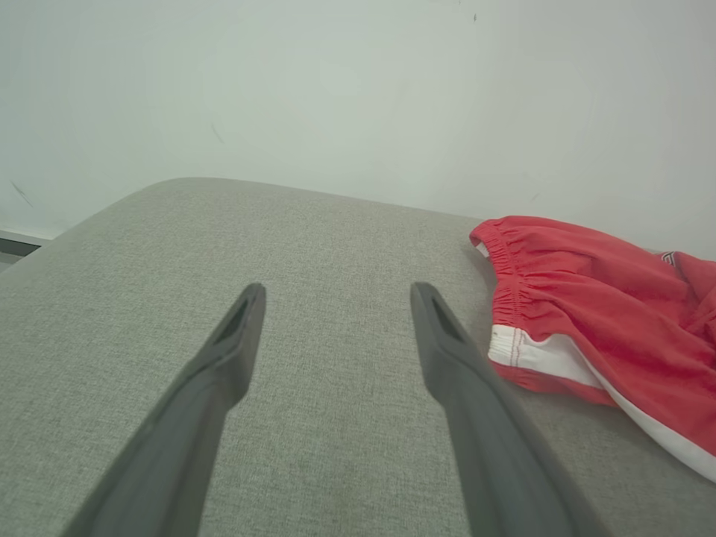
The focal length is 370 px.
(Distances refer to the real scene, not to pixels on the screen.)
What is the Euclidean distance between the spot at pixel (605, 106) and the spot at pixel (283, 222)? around 55.2 centimeters
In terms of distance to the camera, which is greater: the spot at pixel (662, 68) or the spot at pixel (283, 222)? the spot at pixel (662, 68)
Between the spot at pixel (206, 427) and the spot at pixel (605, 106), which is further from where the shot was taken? the spot at pixel (605, 106)
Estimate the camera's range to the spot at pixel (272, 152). around 66.4 centimeters
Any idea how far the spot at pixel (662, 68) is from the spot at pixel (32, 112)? around 110.8 centimeters
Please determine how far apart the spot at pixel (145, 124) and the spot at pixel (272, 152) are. around 24.9 centimeters
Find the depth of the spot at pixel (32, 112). around 66.2 centimeters
